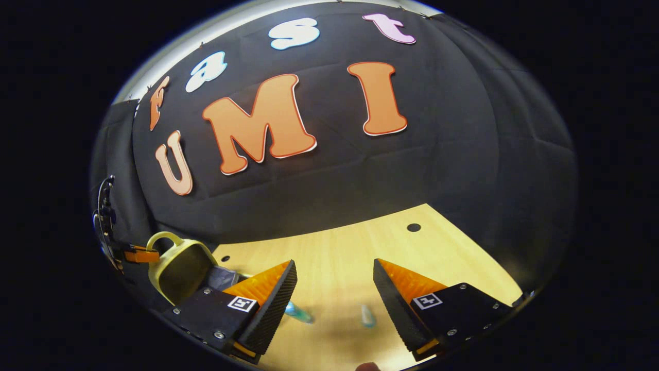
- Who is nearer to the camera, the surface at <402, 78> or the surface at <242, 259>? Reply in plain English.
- Between the surface at <402, 78> and the surface at <242, 259>, the one that comes first in depth is the surface at <402, 78>.
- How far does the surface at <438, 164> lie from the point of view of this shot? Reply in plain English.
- The camera sees the surface at <438, 164> at a depth of 55.7 centimetres.
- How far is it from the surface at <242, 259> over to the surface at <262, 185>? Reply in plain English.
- The estimated distance from the surface at <262, 185> to the surface at <242, 259> is 38.2 centimetres.
